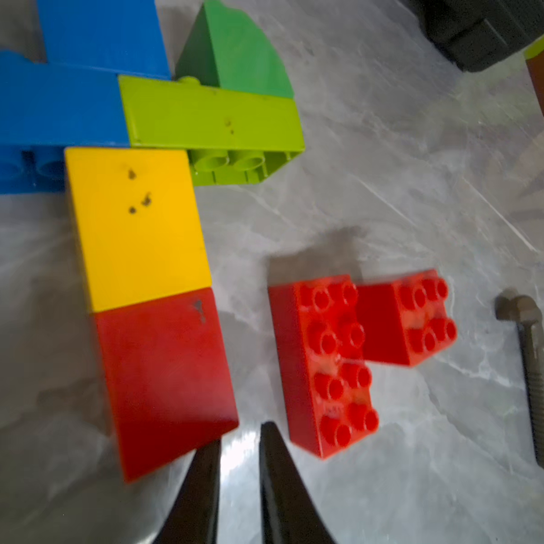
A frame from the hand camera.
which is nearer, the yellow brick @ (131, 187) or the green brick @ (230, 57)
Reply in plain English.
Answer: Going with the yellow brick.
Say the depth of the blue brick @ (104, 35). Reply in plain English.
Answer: 8.2 cm or so.
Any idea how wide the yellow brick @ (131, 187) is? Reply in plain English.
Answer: 3.1 cm
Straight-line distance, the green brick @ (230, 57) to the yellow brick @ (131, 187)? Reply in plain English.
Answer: Just about 5.7 cm.
